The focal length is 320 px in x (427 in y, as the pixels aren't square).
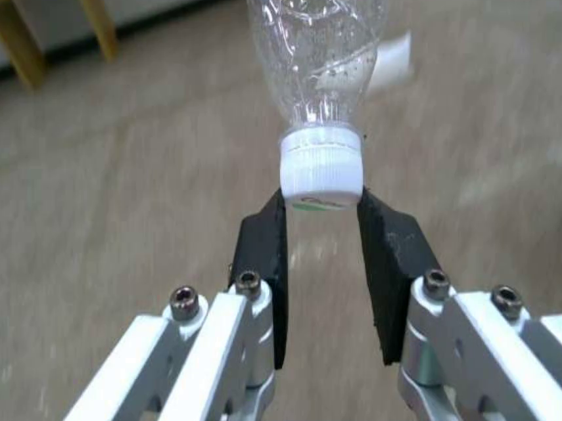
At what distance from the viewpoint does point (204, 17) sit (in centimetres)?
149.9

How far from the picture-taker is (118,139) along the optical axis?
0.950m

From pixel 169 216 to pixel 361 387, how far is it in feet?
1.580

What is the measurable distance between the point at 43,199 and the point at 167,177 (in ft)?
1.129

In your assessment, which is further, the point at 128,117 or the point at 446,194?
the point at 128,117

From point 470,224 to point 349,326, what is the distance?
9.89 inches

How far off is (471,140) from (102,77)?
1314 mm

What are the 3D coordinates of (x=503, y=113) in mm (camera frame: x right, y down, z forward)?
(479, -156, 660)

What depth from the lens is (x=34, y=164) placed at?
0.971 m

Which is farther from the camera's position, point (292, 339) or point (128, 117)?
point (128, 117)

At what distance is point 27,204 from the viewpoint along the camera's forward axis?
2.766 feet

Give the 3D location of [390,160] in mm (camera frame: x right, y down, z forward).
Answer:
(230, -78, 653)

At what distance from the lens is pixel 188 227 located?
0.666 meters

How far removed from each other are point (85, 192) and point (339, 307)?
0.689 m

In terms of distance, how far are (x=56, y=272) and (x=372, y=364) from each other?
0.638 metres

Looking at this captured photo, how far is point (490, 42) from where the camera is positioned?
2.750 ft

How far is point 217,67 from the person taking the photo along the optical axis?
1117 mm

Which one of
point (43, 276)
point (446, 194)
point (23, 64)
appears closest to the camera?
point (446, 194)

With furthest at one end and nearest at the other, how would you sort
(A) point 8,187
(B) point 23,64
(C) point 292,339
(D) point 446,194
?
(B) point 23,64, (A) point 8,187, (D) point 446,194, (C) point 292,339

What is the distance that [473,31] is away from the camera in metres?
0.891

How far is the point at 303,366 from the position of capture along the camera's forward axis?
445mm

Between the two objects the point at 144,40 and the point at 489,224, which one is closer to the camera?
the point at 489,224

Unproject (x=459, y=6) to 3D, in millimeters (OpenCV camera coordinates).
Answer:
(581, -497, 1006)
